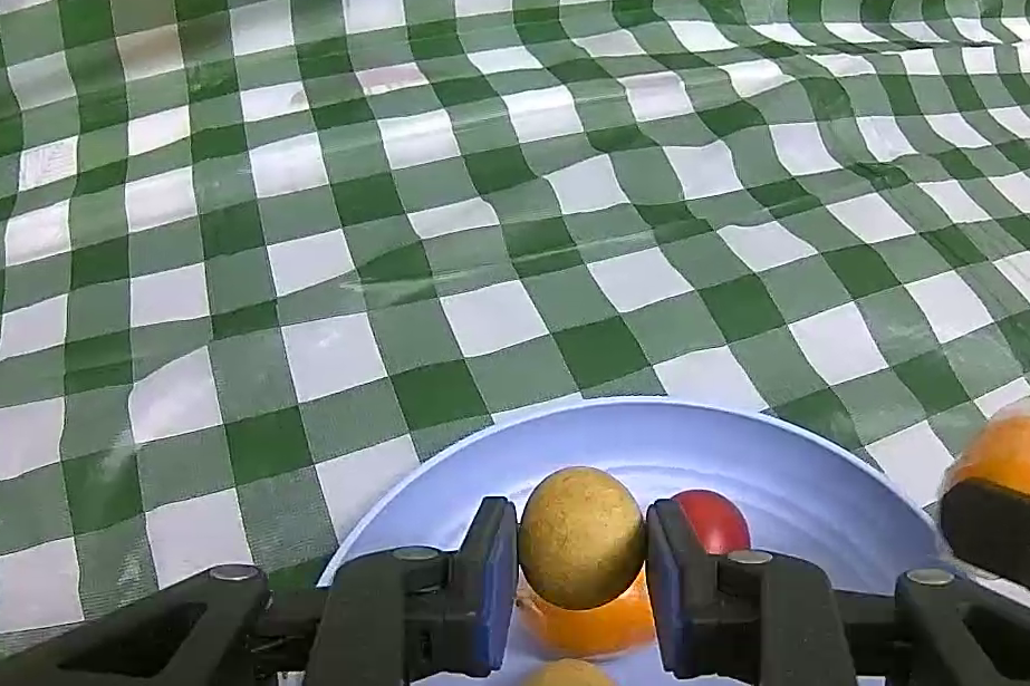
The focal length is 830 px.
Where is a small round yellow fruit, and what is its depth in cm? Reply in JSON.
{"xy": [580, 547], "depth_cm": 13.3}
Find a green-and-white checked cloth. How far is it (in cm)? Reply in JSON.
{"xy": [282, 34], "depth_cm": 40.0}
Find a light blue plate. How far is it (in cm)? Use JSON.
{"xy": [809, 501], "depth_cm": 25.4}
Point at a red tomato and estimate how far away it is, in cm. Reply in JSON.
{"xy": [722, 521], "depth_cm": 22.7}
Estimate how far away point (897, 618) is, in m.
0.09
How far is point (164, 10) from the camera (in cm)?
36.0
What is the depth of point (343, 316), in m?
0.30
